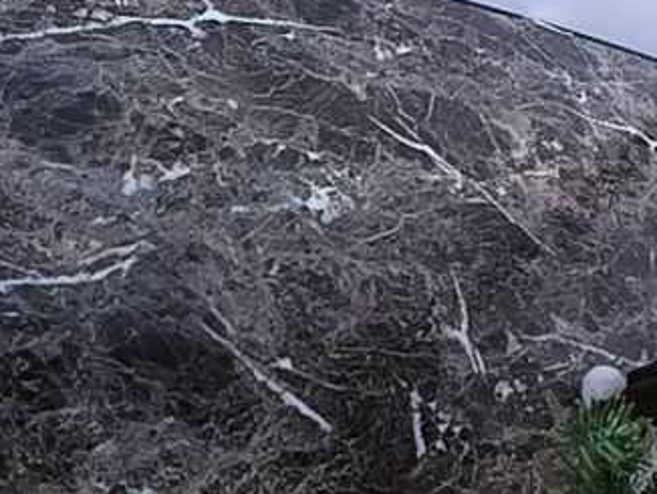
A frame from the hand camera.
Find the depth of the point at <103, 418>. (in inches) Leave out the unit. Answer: 11.5
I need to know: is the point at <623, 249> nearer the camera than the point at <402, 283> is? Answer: no
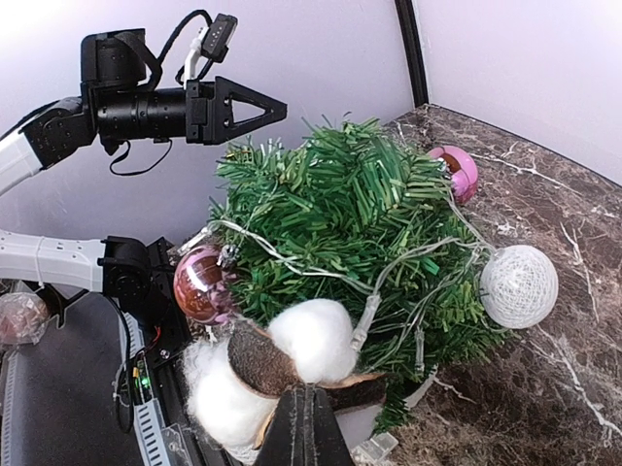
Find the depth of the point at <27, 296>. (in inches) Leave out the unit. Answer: 21.7
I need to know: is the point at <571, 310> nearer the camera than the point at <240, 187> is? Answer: no
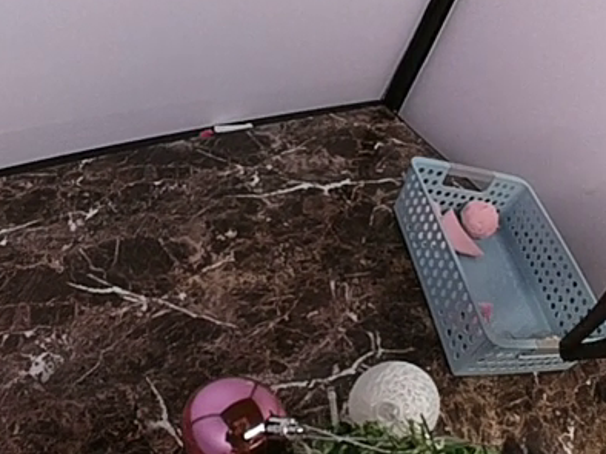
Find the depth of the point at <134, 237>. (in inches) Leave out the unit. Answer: 21.3
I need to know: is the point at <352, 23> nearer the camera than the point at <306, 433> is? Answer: no
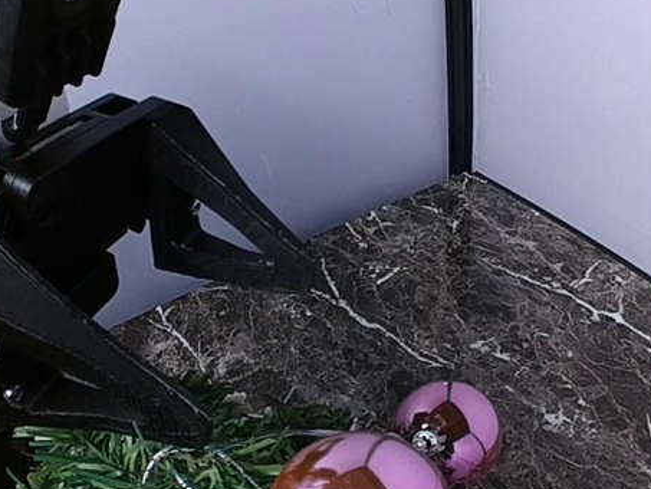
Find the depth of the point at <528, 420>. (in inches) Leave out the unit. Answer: 15.7
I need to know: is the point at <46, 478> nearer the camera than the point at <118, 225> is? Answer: yes
